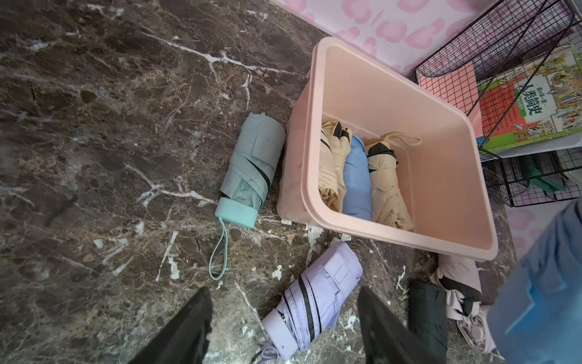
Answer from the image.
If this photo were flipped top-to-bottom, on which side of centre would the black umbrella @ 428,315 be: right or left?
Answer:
right
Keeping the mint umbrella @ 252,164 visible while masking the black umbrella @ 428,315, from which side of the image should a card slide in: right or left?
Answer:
right
